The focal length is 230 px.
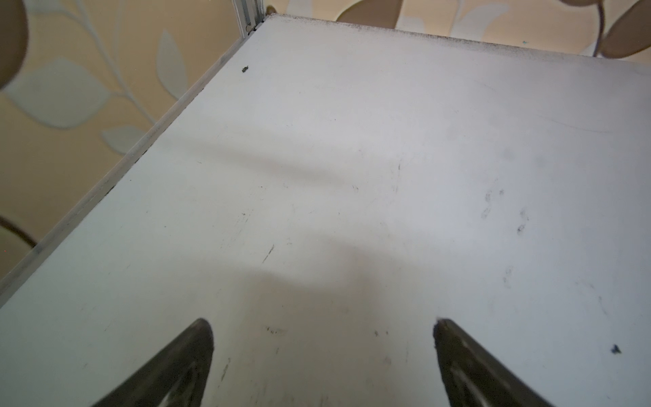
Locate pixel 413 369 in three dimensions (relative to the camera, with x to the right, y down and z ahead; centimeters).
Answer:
(4.8, 8.5, 12.4)

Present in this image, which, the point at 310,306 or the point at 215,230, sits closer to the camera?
the point at 310,306

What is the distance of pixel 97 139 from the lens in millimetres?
234

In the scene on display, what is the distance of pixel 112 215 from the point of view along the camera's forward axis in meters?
0.173

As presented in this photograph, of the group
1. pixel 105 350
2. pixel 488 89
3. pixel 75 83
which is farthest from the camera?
pixel 488 89

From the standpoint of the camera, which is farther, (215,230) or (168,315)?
(215,230)

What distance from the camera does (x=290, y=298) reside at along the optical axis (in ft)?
0.468

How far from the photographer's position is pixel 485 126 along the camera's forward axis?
22.4 cm

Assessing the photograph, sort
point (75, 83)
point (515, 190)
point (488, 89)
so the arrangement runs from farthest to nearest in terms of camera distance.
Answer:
1. point (488, 89)
2. point (75, 83)
3. point (515, 190)

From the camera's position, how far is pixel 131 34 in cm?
24.2

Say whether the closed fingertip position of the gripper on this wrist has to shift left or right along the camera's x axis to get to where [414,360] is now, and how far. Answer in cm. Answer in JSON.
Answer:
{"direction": "right", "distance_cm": 5.0}

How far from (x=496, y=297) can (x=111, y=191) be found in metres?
0.292

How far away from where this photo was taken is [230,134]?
21.9 cm

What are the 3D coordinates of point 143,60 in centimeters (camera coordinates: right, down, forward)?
(-20.9, -15.3, 26.0)

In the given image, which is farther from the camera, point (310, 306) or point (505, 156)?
point (505, 156)

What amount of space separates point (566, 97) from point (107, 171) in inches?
20.11

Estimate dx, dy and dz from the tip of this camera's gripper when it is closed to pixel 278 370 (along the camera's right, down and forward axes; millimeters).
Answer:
(-25, 35, 30)

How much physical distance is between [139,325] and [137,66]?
26.2cm

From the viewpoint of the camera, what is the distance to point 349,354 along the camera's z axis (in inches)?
5.02

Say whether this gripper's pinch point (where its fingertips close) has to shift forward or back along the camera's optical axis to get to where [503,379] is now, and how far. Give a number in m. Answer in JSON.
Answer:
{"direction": "back", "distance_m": 0.030}

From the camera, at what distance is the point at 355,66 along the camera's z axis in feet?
0.923

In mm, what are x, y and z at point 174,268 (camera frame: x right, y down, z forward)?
(-101, 41, 153)

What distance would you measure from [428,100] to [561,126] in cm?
12.9

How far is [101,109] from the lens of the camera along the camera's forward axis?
0.762 ft

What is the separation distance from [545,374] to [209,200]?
0.236m

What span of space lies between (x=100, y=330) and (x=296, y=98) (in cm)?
23.3

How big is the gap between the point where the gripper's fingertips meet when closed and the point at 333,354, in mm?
44
